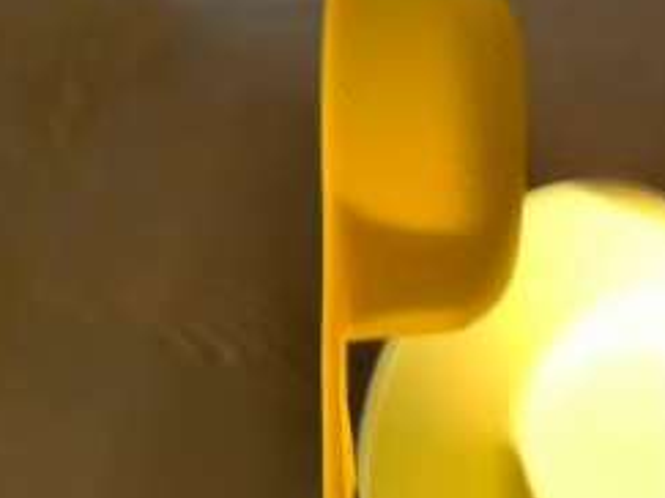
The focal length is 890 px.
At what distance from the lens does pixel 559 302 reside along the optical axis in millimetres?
238

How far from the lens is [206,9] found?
69.5 cm

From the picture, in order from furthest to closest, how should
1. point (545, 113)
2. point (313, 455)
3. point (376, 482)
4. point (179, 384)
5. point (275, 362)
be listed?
point (179, 384)
point (275, 362)
point (313, 455)
point (545, 113)
point (376, 482)

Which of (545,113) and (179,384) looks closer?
(545,113)

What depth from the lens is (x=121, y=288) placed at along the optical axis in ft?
2.136

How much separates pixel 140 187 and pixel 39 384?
19.4 cm

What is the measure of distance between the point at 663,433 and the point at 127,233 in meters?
0.525

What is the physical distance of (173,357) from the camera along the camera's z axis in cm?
54.8

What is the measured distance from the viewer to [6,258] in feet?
2.945

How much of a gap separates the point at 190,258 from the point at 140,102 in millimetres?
224

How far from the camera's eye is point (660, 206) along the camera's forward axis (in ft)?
0.619

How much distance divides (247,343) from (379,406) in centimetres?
24.5

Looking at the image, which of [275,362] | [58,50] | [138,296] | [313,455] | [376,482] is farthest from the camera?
[58,50]

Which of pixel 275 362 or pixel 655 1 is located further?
pixel 275 362

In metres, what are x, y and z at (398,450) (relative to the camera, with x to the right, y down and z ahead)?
(0.018, 0.056, 0.242)

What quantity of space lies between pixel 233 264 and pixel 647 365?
32.9 cm

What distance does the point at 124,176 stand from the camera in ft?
2.364

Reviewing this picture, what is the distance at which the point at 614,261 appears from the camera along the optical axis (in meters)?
0.219

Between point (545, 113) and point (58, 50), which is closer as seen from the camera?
point (545, 113)

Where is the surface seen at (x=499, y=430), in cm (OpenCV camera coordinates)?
(4.8, 5.2, 25.1)

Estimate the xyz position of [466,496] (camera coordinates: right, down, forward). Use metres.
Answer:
(0.037, 0.069, 0.242)

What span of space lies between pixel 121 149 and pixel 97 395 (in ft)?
0.732

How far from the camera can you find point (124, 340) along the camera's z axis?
616 mm
